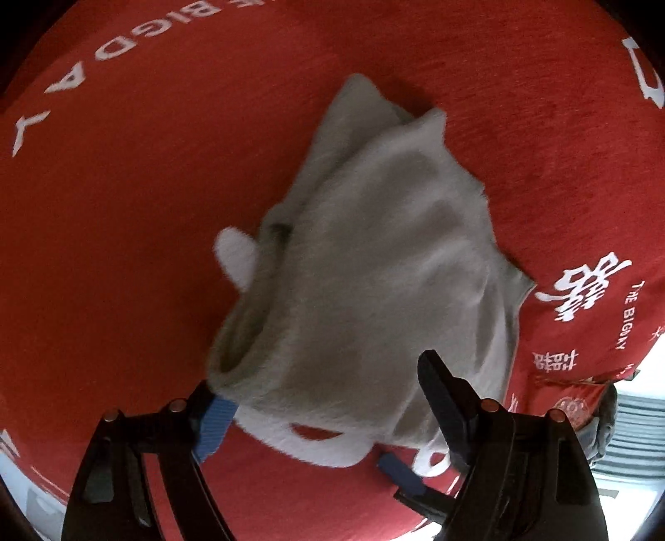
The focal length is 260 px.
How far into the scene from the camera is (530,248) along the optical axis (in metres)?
0.275

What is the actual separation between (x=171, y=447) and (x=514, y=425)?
0.327ft

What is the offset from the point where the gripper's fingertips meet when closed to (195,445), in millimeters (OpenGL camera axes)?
(-41, -13, 75)

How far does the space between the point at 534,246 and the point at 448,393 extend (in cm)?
31.3

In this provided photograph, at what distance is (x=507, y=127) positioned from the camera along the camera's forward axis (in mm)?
177

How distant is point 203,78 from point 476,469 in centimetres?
20.4

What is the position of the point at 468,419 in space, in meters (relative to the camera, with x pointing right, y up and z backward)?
(0.040, -0.041, -0.061)

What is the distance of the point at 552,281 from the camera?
0.298 metres

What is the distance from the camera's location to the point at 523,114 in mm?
156

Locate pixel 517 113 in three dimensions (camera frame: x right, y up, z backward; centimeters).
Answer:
(17.2, 15.9, -15.9)

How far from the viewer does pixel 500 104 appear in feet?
0.529

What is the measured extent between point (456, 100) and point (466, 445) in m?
0.264

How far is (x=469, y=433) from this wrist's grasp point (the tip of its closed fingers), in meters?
0.082

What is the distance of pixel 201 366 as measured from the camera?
0.114 m

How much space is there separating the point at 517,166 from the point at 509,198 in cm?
4.4

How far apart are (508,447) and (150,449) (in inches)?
4.01

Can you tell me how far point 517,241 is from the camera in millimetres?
279

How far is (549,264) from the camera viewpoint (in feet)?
0.911

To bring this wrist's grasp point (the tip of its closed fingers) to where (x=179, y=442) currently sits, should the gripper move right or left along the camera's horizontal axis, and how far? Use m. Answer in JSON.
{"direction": "left", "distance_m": 0.045}

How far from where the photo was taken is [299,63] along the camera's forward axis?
132mm

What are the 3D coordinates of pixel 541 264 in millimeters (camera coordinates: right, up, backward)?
(297, 24, -285)
